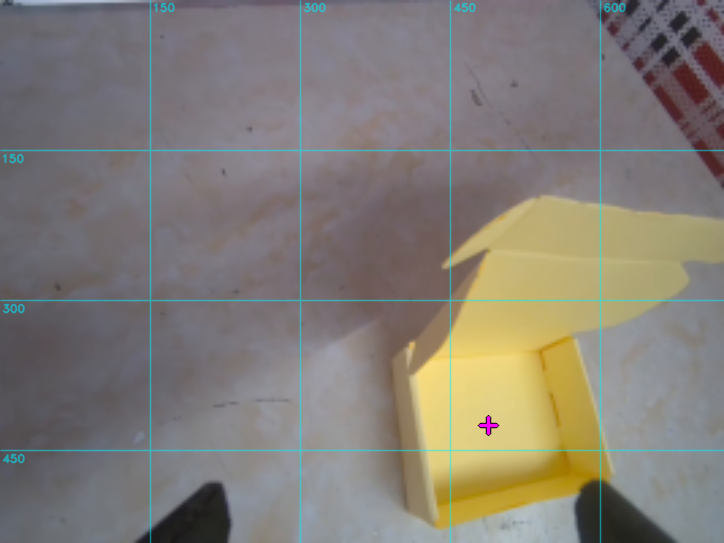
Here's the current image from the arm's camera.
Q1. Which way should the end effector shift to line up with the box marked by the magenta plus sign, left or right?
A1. right

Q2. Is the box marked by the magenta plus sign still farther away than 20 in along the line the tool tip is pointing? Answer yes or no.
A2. no

